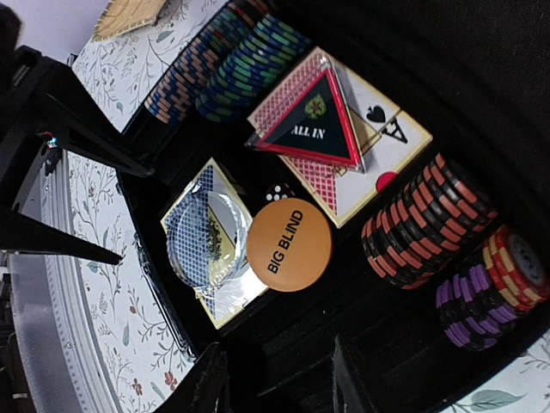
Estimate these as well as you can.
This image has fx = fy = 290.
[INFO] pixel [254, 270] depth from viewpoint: 0.15 m
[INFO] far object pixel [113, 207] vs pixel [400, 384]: pixel [113, 207]
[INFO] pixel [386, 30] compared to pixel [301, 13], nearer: pixel [386, 30]
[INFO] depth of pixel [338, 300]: 0.15 m
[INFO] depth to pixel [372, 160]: 0.14 m
